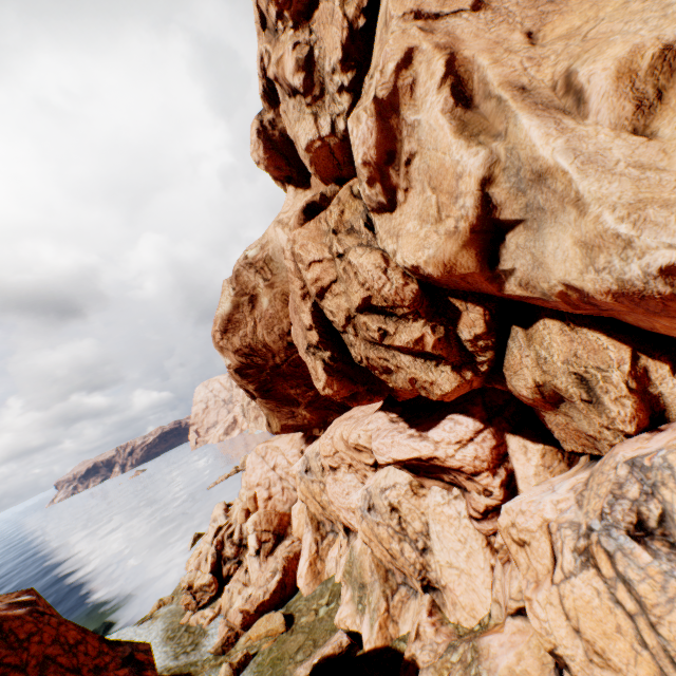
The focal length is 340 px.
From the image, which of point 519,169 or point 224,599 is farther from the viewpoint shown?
point 224,599

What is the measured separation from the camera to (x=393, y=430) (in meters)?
16.9

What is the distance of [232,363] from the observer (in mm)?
25969

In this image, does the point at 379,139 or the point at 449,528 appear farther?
the point at 449,528

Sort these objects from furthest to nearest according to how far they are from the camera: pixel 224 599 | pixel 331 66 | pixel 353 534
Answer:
1. pixel 224 599
2. pixel 353 534
3. pixel 331 66

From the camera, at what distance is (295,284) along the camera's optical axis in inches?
517

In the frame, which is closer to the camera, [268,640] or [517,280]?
[517,280]

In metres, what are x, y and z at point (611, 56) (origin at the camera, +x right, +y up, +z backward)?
(4.61, 4.76, -5.71)

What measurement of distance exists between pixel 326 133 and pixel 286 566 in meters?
31.2

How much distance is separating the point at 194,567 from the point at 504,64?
1838 inches

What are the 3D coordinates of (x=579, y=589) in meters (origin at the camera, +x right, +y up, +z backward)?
(5.13, -5.36, -7.19)

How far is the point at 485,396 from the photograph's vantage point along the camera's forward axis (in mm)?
15000

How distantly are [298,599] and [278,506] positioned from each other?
1063 cm

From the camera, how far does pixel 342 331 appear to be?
12898 mm

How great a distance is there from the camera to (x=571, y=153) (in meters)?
5.32

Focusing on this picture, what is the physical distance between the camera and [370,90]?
866 cm

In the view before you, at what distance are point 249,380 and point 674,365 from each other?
2379 centimetres

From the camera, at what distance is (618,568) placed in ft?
21.0

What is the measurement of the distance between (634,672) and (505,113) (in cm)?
1077

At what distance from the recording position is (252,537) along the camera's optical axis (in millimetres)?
30594

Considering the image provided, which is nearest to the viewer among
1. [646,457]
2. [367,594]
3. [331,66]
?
[646,457]

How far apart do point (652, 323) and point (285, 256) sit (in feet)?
36.2

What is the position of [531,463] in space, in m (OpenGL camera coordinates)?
(7.64, -4.93, -13.32)
